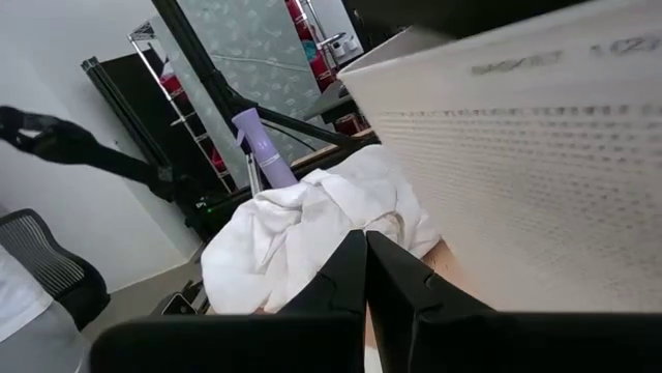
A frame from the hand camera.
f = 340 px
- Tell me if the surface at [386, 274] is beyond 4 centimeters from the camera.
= yes
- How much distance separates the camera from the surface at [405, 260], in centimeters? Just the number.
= 7.9
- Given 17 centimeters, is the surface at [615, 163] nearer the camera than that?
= yes
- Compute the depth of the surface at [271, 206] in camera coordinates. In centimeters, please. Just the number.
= 45.3
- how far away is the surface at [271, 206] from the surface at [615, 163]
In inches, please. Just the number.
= 15.6
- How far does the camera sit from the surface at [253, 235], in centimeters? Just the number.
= 44.8
